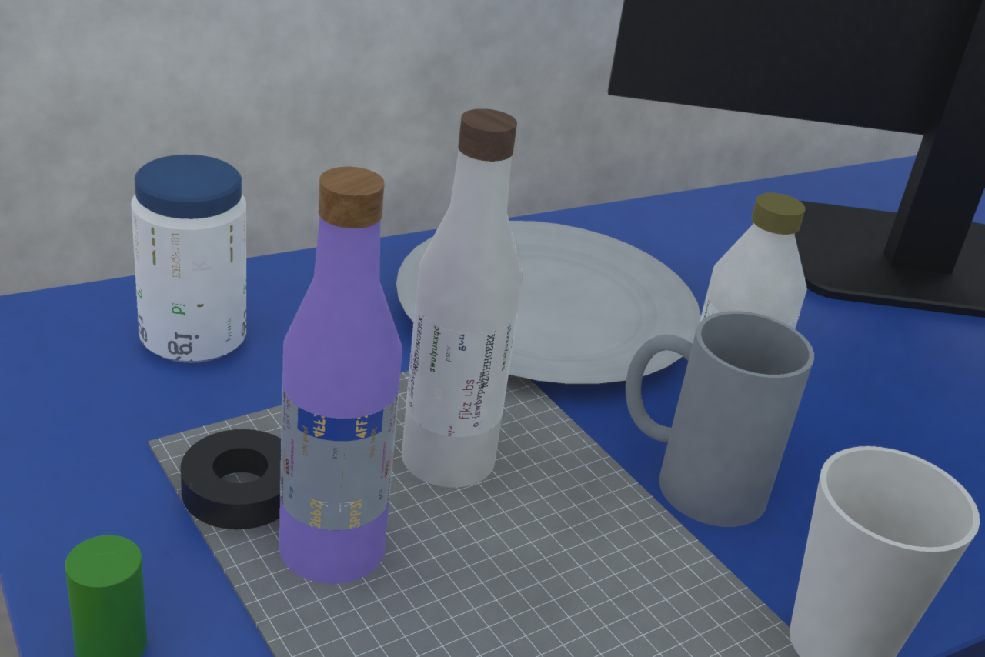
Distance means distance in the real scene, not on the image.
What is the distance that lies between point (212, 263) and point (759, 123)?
0.869 meters

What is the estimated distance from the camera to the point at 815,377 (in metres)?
0.872

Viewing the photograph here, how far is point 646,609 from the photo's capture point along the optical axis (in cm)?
64.8

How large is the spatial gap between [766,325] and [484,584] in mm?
235

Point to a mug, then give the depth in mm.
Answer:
[726, 413], 675 mm

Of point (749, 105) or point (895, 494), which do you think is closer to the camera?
point (895, 494)

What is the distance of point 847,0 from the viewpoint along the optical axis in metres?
0.919

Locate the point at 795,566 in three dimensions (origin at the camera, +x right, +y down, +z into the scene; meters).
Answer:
(0.182, 0.143, 0.696)

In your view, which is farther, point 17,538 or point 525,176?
point 525,176

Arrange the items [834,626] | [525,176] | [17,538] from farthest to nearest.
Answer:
1. [525,176]
2. [17,538]
3. [834,626]

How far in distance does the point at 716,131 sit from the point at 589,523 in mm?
808

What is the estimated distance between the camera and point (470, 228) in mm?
632

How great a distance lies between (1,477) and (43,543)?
0.213ft

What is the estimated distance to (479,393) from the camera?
0.680m

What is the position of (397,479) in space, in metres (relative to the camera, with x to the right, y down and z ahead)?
(-0.059, 0.093, 0.716)

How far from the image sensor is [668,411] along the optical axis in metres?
0.814

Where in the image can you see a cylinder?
(107, 598)

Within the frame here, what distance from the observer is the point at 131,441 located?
0.721 meters

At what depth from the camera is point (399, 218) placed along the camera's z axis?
1.236 m
